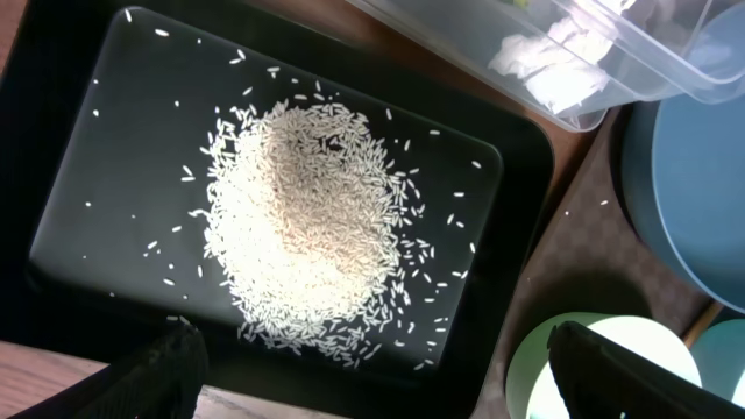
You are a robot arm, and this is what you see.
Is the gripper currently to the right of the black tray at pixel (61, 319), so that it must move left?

yes

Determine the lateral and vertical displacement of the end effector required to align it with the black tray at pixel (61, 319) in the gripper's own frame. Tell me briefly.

It's 17 centimeters left and 7 centimeters down.

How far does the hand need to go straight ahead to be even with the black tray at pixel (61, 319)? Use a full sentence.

Counting only the direction the gripper points, the black tray at pixel (61, 319) is ahead of the jaw tips by 8 centimeters.

